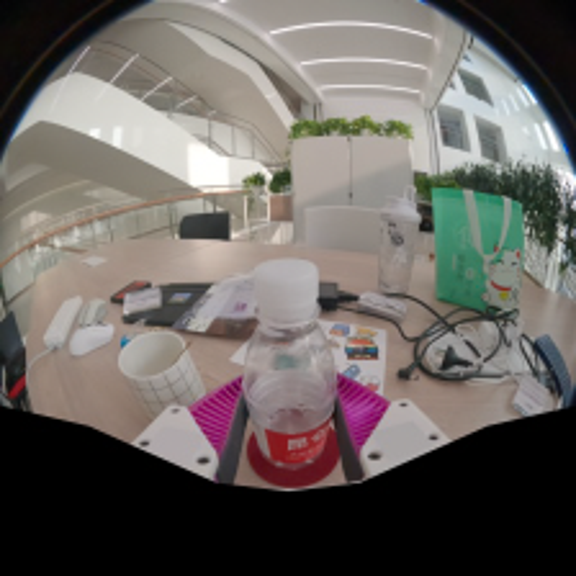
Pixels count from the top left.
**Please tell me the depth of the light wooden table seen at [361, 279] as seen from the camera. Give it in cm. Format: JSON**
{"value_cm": 55.9}

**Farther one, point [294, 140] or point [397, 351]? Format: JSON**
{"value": "point [294, 140]"}

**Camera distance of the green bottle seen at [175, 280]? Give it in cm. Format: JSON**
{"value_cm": null}

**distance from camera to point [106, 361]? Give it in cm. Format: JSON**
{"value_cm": 25.9}

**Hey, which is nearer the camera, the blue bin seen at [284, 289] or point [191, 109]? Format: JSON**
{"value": null}

